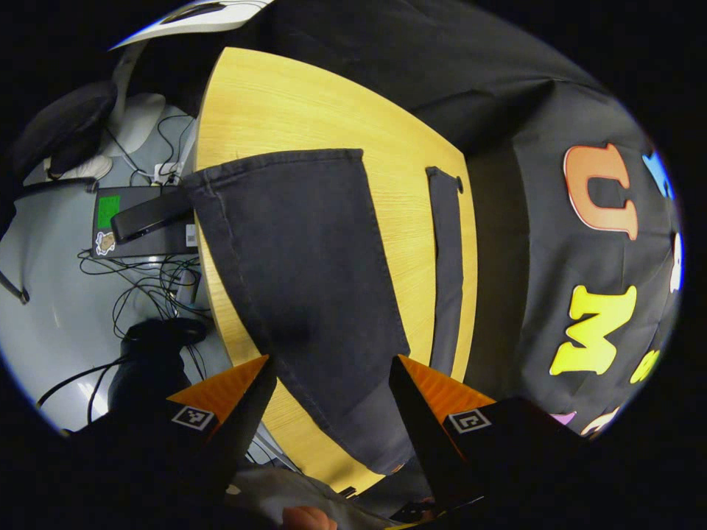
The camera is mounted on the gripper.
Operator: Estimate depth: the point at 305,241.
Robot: 18.9 centimeters.
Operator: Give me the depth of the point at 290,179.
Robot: 17.5 centimeters.
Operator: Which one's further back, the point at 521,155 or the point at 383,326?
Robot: The point at 521,155.
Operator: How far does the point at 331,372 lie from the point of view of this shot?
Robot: 21.0 centimeters.
